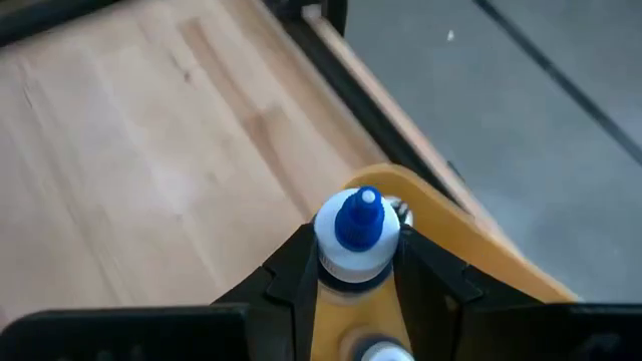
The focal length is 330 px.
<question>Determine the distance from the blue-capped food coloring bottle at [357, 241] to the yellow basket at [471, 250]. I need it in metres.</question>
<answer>approx 0.166 metres</answer>
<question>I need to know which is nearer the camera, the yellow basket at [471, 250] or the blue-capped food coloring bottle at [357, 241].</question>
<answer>The blue-capped food coloring bottle is the nearer one.</answer>
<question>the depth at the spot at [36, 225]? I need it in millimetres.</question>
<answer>Estimated at 261 millimetres.</answer>
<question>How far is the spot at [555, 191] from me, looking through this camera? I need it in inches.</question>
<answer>The camera is 48.8 inches from the spot at [555, 191].</answer>
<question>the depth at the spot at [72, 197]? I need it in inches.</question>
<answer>It's 10.7 inches away.</answer>
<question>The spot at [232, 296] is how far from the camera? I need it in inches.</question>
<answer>Somewhere near 2.4 inches.</answer>
